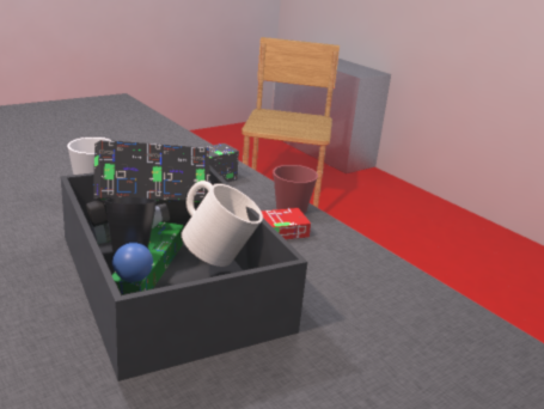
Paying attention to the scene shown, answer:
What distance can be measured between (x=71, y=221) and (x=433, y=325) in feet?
1.927

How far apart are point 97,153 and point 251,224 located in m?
0.274

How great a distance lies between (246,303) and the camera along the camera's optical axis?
30.25 inches

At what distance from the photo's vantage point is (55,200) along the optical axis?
3.774ft

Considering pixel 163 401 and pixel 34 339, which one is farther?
pixel 34 339

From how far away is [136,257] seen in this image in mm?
816

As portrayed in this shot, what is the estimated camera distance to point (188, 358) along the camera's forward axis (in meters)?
0.761

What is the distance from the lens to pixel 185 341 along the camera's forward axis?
0.747 metres

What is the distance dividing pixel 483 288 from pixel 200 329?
211.2 cm

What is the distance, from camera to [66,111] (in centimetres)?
165.6

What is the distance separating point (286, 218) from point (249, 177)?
0.266 metres

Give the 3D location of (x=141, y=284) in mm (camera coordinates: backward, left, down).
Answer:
(-845, 190, 116)

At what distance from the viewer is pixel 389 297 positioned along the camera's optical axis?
37.11 inches

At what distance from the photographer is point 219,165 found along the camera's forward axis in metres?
1.263

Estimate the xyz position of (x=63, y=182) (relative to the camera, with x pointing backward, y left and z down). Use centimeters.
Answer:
(-94.9, 34.2, -3.6)
